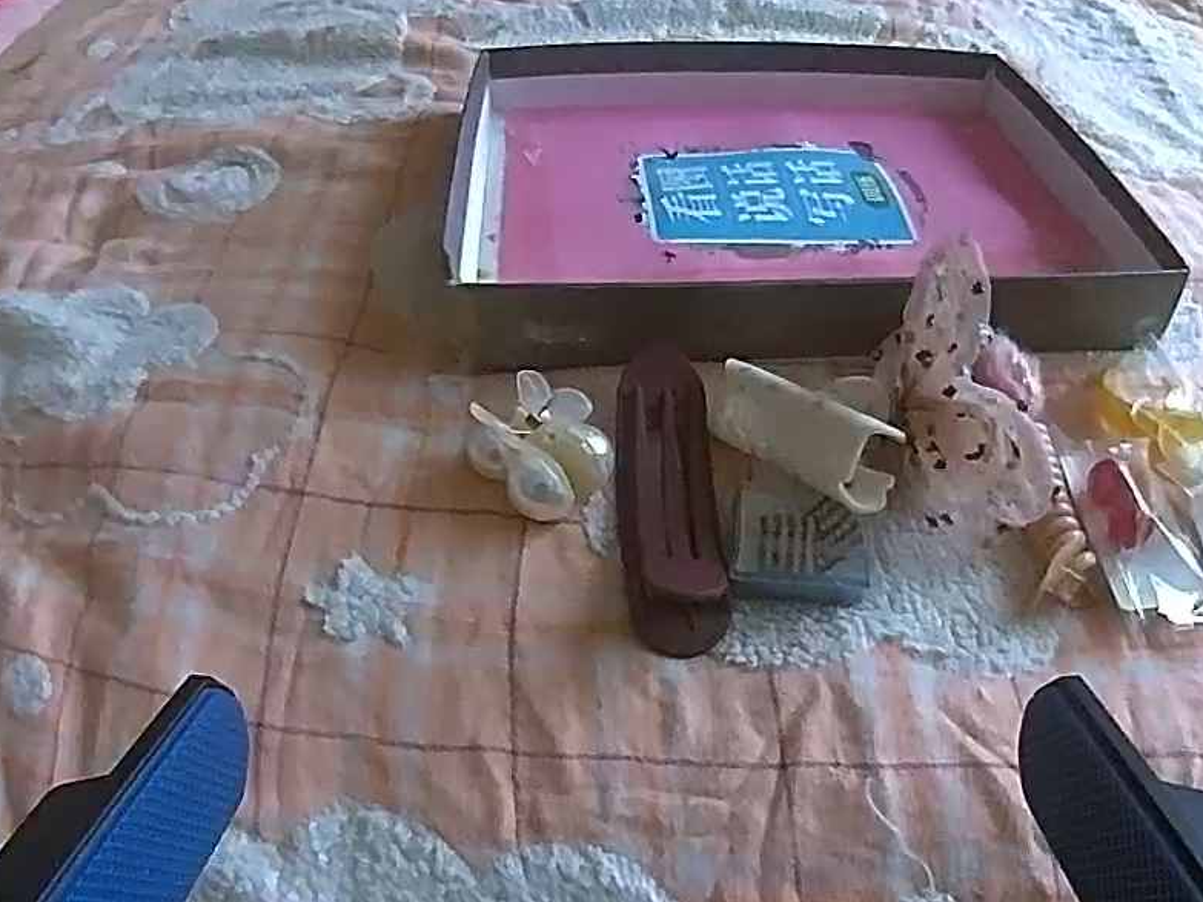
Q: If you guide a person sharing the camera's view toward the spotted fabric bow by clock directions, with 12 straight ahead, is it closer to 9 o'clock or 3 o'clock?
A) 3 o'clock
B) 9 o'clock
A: A)
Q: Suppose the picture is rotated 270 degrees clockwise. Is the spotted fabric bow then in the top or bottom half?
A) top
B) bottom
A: A)
